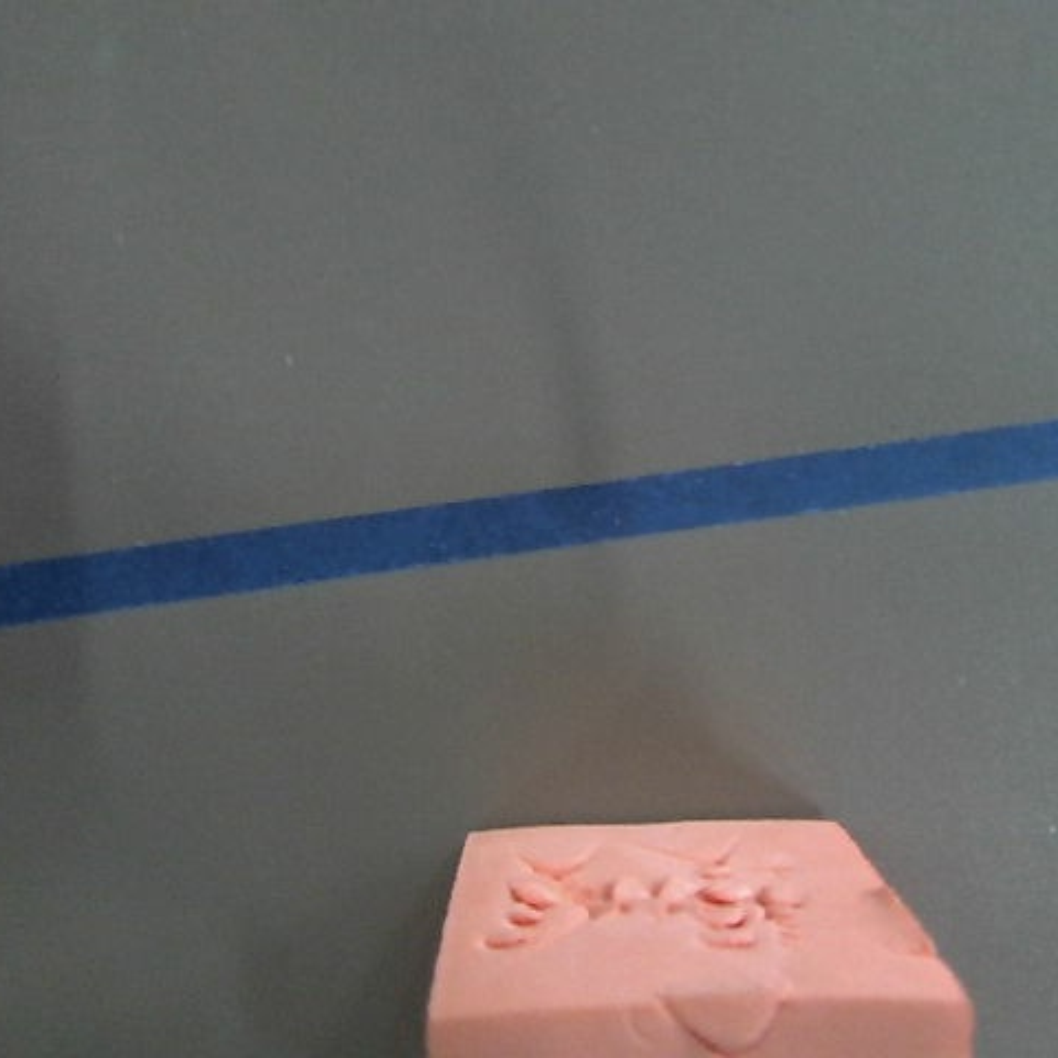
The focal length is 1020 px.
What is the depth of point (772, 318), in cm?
16.6
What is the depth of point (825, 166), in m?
0.165
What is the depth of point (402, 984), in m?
0.170
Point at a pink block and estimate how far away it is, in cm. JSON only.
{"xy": [754, 937], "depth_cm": 12.7}
